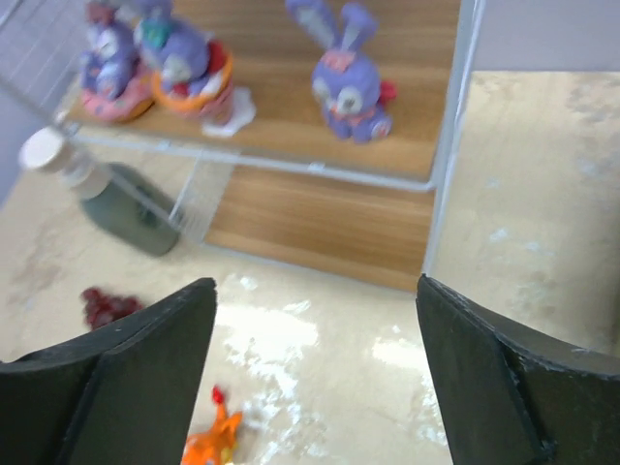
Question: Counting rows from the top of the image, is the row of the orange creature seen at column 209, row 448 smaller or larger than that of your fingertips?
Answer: larger

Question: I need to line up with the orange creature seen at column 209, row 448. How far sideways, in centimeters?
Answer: 10.3 centimeters left

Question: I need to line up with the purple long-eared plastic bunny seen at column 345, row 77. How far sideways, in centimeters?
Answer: 1.4 centimeters right

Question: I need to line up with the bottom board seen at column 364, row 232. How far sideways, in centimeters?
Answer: 5.8 centimeters right

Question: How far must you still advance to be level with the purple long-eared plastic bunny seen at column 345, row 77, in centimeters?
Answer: ~9.3 centimeters

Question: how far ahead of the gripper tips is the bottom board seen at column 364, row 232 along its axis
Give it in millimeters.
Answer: ~219 millimeters

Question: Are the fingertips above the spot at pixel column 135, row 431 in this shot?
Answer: yes

